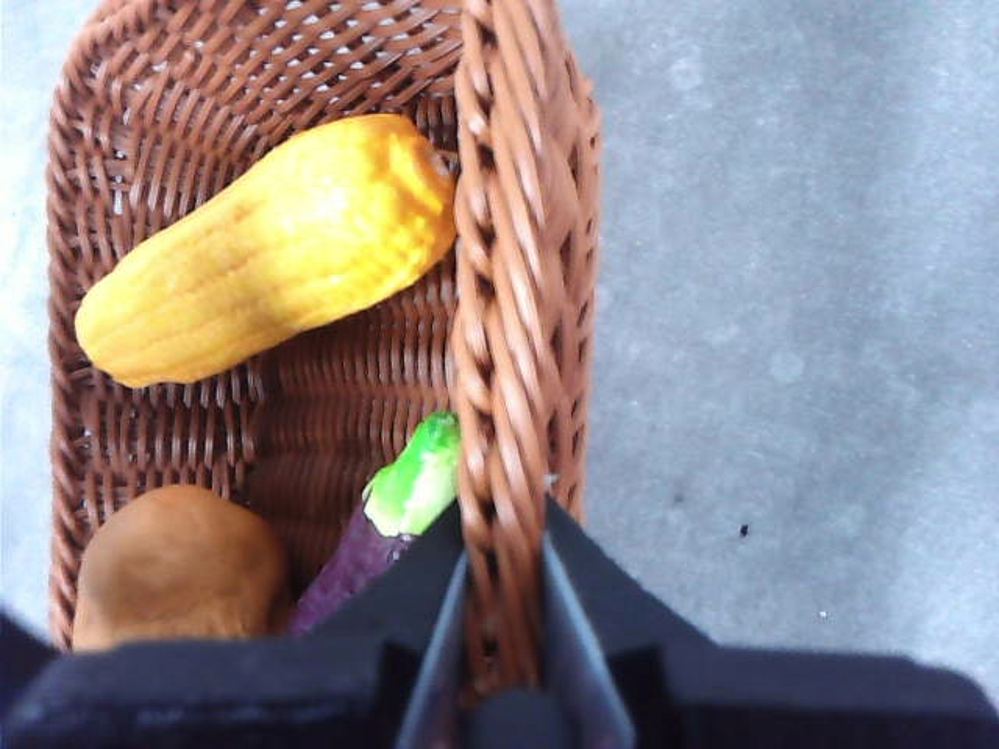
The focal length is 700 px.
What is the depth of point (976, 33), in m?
0.243
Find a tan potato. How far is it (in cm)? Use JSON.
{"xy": [180, 562], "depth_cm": 18.2}
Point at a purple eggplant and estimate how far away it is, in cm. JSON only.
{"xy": [351, 568], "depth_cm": 16.1}
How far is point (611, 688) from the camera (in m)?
0.076
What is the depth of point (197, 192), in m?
0.237
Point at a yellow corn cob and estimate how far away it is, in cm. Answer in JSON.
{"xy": [266, 250], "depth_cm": 16.7}
